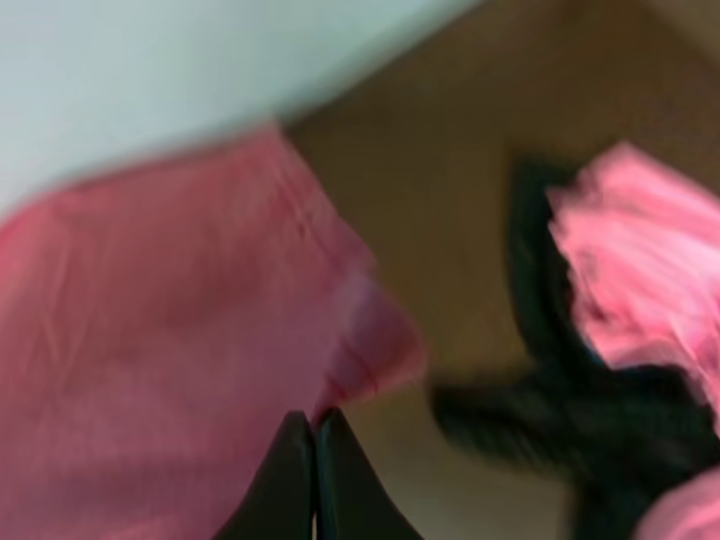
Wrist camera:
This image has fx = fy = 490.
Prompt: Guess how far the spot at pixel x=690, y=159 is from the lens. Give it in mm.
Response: About 471 mm.

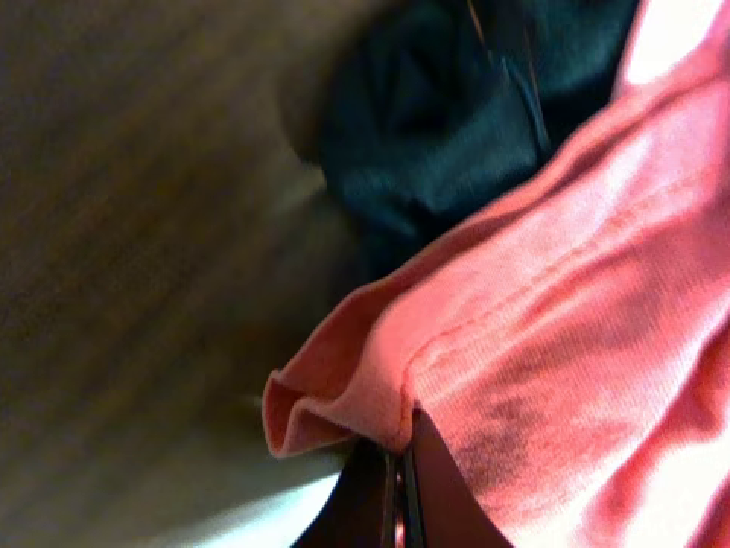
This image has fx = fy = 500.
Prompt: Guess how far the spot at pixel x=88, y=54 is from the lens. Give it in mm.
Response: About 70 mm.

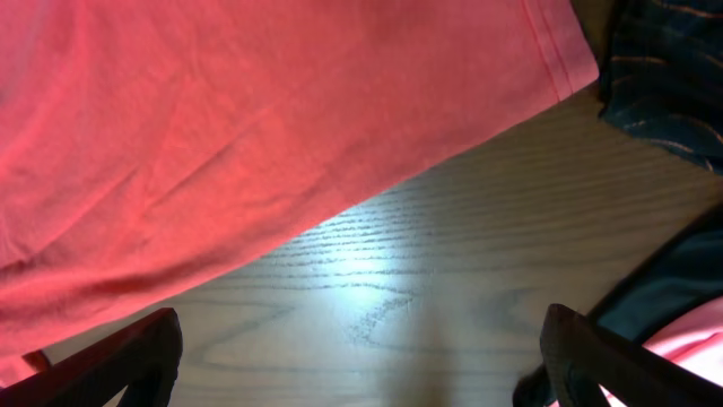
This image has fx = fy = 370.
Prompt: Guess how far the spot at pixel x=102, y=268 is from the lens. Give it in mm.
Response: About 266 mm.

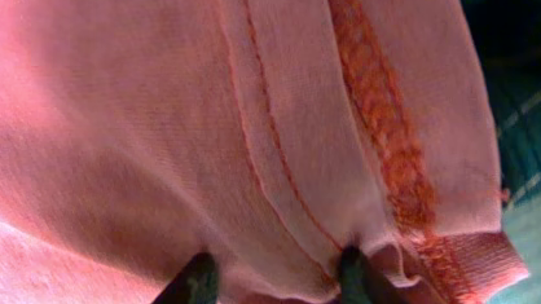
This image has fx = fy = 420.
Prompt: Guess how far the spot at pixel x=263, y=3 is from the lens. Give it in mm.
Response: About 78 mm.

